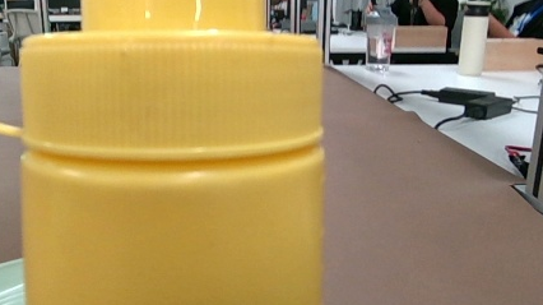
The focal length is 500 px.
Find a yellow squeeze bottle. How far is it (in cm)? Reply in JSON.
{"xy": [173, 156], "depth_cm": 7.8}
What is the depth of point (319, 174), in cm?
9.4
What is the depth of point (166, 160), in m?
0.078
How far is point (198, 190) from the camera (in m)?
0.078
